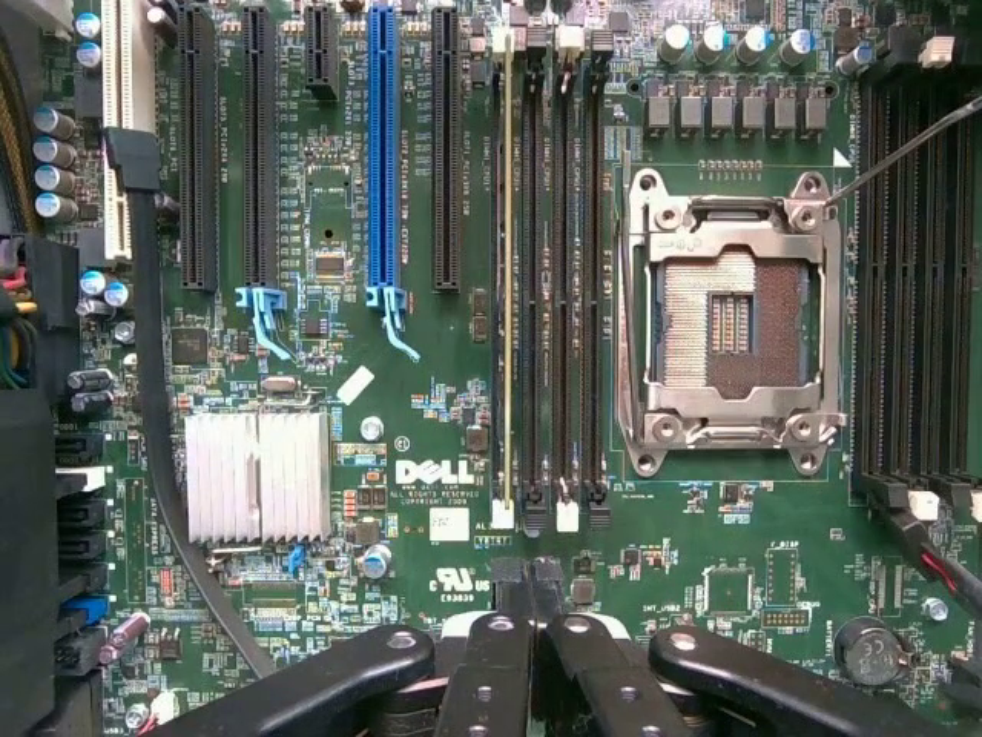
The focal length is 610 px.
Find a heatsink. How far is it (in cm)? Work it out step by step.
Location: (257, 467)
Endpoints: (187, 477), (327, 477)
Apparent size = 327 - 187 = 140 px
Actual size ≈ 4.6 cm
Depth = focal length * actual size / apparent size = 610 * 4.6 / 140 = 20.0 cm
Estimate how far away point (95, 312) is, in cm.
19.3
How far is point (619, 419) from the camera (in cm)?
20.4
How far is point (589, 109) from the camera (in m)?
0.20
